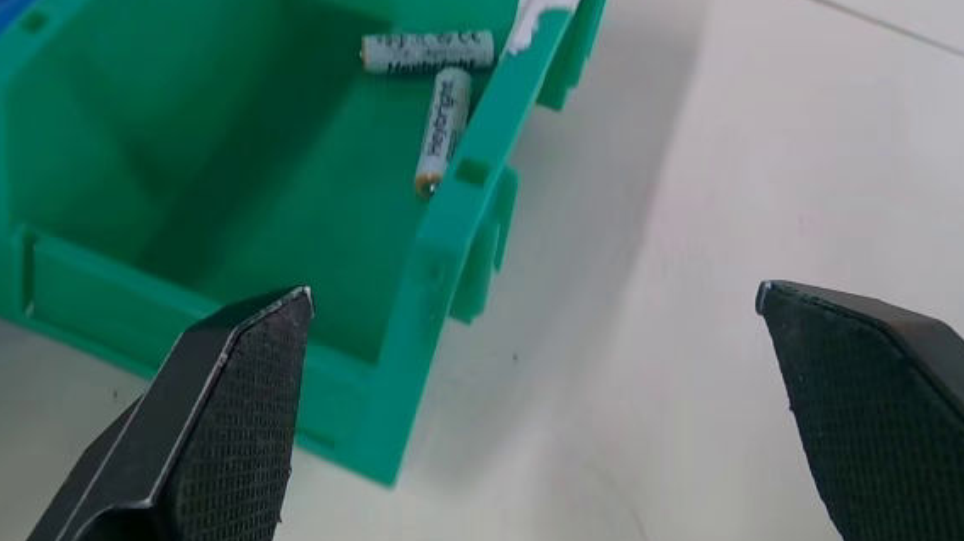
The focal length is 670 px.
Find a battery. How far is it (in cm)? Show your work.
Pixel: (396, 53)
Edges: (362, 55), (492, 50)
Apparent size = √((492 − 362)² + (55 − 50)²) = 130 px
Actual size ≈ 4.9 cm
Distance from the camera = focal length × actual size / apparent size = 670 × 4.9 / 130 = 25.3 cm
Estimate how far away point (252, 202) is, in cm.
23.3
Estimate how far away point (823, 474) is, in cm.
8.3
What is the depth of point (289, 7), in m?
0.265
